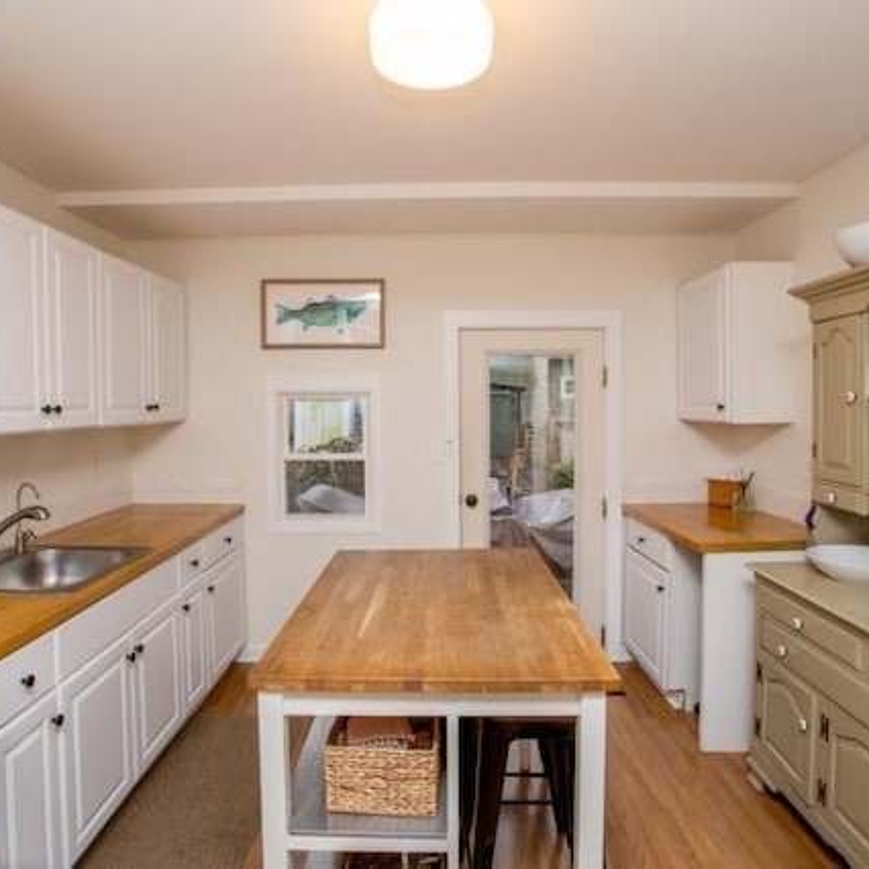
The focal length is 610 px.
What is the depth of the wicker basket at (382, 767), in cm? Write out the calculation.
Edge pixels: (324, 767), (441, 767)
True size ≈ 29.4 cm
Size in the image = 441 − 324 = 117 px
Distance from the camera = focal length × true size ÷ size in the image = 610 × 29.4 ÷ 117 = 153.3 cm
